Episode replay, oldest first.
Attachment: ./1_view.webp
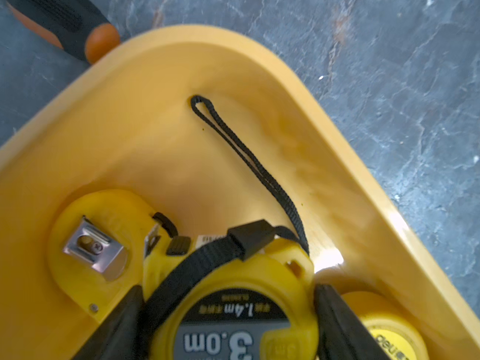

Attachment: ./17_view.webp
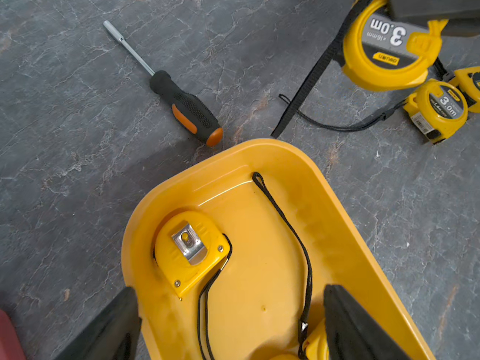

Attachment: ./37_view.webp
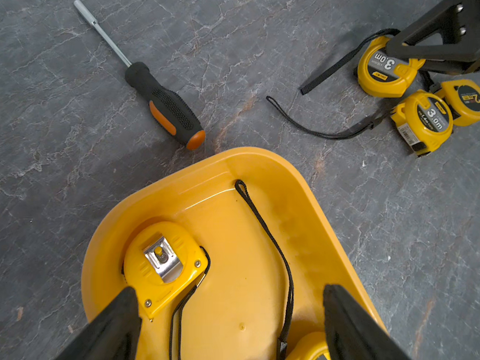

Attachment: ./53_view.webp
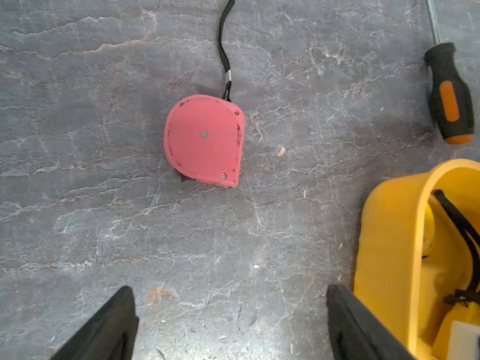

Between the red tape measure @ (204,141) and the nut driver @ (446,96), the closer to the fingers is the red tape measure.
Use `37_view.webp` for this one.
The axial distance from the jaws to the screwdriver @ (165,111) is 15.7 cm.
